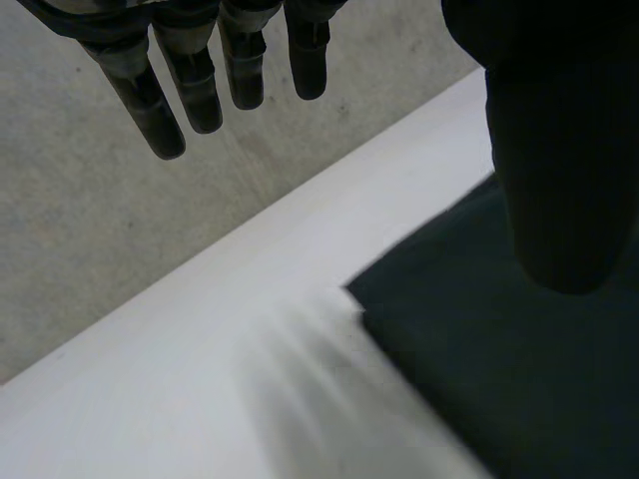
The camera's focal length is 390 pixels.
The spot at pixel (441, 440) closer than the spot at pixel (164, 299)? Write 1 for yes and 0 for no.
1
Depth of the spot at pixel (67, 391) from the viewer? Use millimetres. Leave out the unit.
448
Along the viewing direction, how far away is the spot at pixel (474, 101)? Use millimetres. Leave out the unit.
636
depth of the spot at pixel (102, 193)
Use millimetres. Leave out the unit.
587
Using depth, how far is the spot at pixel (147, 194) from the spot at pixel (441, 440)? Use millimetres. Leave out the unit.
568
Does the spot at pixel (147, 194) appear deeper in the image than the spot at pixel (310, 401)? Write 1 for yes and 0 for no.
1
